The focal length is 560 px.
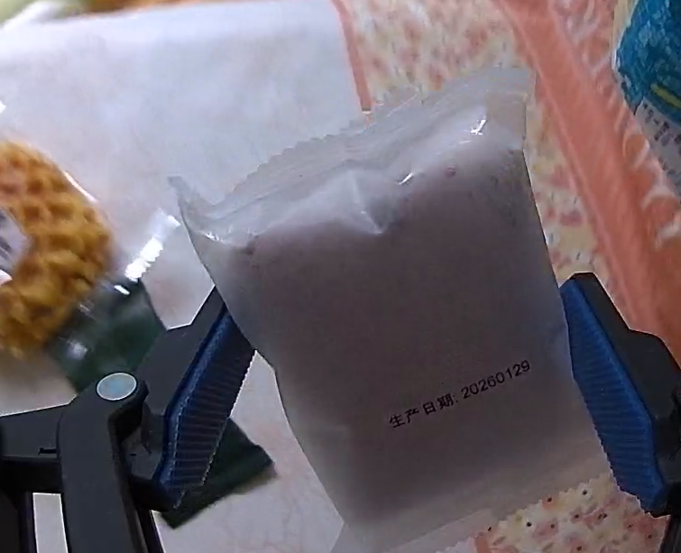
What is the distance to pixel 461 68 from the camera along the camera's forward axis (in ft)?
1.01

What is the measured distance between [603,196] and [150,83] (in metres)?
0.25

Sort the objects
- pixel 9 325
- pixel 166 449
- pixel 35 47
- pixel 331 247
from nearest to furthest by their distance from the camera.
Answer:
pixel 166 449, pixel 331 247, pixel 9 325, pixel 35 47

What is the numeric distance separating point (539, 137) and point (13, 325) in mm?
291

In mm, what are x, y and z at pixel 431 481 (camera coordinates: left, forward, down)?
(-19, 119, 47)

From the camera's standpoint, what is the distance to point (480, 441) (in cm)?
11.8

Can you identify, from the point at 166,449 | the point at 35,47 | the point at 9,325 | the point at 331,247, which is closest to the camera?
the point at 166,449

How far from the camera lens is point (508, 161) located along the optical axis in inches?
4.21

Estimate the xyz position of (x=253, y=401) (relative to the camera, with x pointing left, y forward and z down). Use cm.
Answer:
(3.9, 23.8, 5.6)

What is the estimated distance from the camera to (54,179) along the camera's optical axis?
226 mm

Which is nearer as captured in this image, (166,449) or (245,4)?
(166,449)

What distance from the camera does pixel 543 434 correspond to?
0.387 ft

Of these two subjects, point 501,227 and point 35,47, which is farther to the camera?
point 35,47

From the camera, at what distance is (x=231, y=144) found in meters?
0.27

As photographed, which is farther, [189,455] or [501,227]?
[501,227]

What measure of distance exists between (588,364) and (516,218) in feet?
0.11

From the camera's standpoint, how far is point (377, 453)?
0.12 meters

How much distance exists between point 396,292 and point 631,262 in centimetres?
20.4

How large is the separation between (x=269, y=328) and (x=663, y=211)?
0.24 meters

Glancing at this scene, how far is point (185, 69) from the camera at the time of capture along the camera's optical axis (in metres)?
0.28

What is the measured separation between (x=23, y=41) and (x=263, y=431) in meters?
0.25

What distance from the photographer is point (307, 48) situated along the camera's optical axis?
29.6 centimetres

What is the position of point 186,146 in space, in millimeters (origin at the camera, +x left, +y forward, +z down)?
(79, 267, -62)
